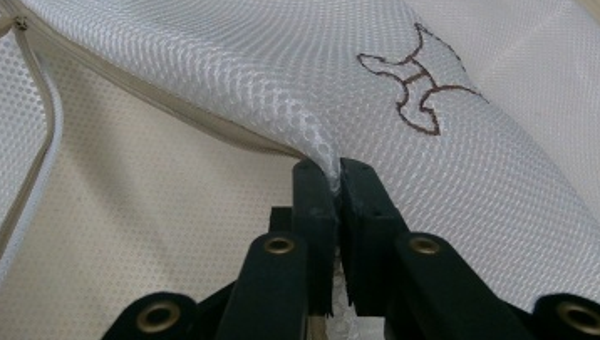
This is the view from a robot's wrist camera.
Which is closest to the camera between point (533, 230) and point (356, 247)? point (356, 247)
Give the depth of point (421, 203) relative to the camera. approximately 7.9 inches
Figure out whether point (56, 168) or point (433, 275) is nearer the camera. point (433, 275)
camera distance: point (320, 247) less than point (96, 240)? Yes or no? yes
